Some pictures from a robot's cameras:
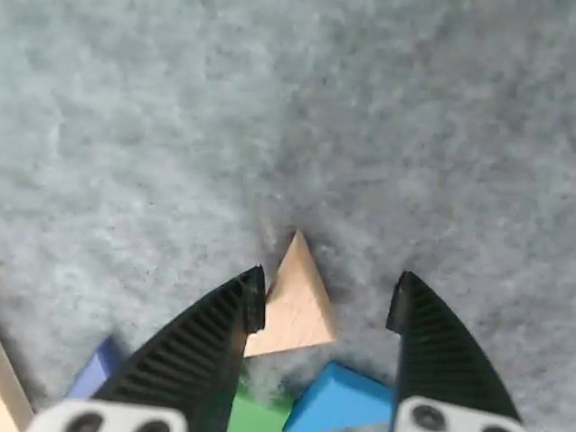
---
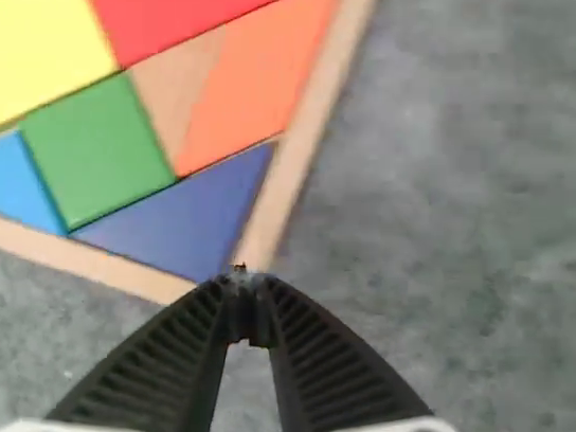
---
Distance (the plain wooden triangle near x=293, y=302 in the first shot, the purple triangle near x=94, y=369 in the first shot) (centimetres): 7.2
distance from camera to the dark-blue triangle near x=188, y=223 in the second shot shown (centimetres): 14.8
